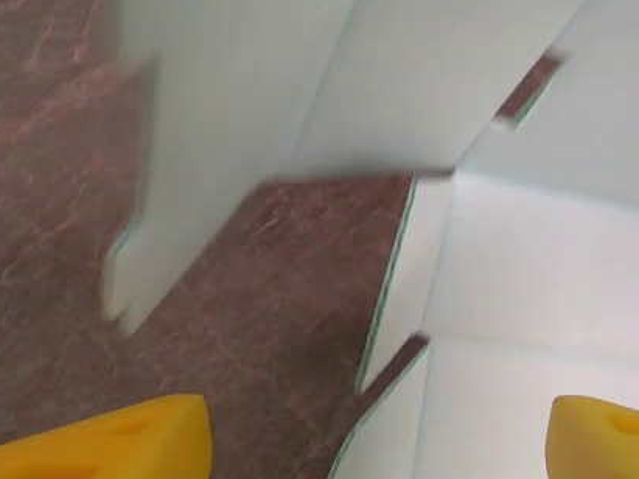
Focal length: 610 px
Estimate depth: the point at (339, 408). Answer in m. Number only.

0.185

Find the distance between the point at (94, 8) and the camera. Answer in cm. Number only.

20.9

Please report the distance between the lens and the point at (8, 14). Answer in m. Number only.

0.202

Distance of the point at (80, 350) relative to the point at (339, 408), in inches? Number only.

2.9

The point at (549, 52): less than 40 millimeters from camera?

No.

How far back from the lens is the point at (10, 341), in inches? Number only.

6.7

